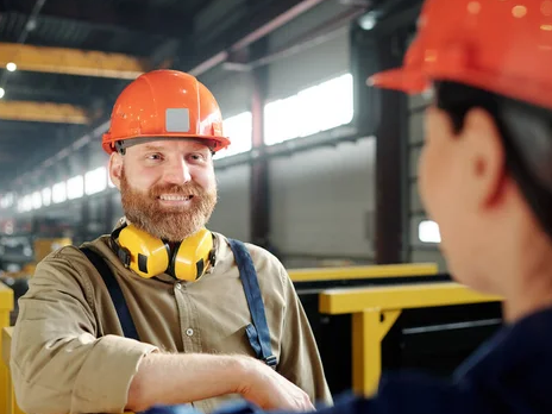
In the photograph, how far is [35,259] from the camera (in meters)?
10.4

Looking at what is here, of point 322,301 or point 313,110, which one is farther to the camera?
point 313,110

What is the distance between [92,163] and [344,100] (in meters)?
14.3

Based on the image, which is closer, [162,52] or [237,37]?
[237,37]

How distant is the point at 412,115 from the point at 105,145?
5.13 m

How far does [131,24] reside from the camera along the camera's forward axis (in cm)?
977

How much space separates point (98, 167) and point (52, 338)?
59.9 ft

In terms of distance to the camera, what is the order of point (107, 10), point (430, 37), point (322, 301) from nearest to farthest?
point (430, 37), point (322, 301), point (107, 10)

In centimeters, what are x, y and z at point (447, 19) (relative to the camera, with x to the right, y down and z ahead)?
(23, -25, 75)

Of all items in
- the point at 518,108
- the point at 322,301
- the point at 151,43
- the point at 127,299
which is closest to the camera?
the point at 518,108

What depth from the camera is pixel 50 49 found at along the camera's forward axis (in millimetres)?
10728

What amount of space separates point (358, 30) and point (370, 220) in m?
2.36

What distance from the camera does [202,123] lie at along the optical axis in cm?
206

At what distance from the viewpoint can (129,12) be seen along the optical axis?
9.83 meters

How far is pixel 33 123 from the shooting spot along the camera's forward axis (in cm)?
2018

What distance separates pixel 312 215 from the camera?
8.59 m

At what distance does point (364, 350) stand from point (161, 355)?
1.12 meters

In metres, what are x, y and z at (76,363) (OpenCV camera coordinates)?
(-0.49, 0.38, 1.32)

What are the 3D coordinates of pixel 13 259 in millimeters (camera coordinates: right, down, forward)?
(-4769, 963, 9827)

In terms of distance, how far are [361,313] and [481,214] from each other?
168 cm

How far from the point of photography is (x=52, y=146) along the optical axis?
2280cm

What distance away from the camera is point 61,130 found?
2098 centimetres

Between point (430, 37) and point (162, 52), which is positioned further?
point (162, 52)
